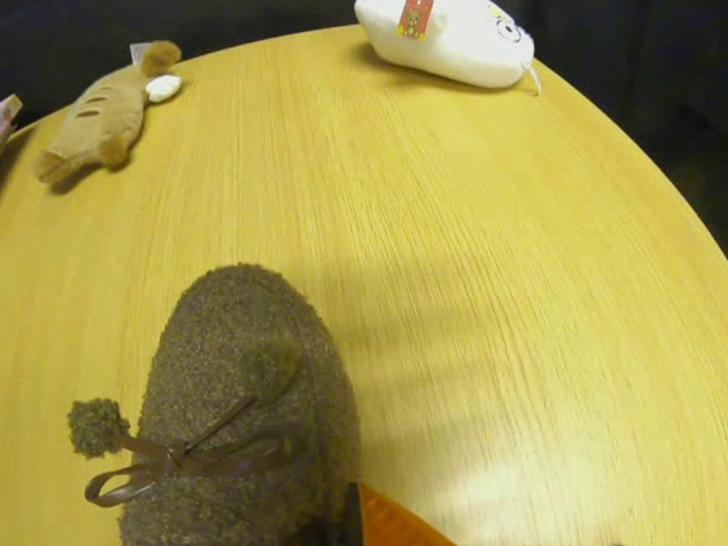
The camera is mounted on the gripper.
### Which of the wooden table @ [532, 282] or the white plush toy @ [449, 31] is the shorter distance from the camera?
the wooden table

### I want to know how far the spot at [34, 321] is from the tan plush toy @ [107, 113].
about 256 mm

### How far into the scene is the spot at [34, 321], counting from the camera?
about 272 mm

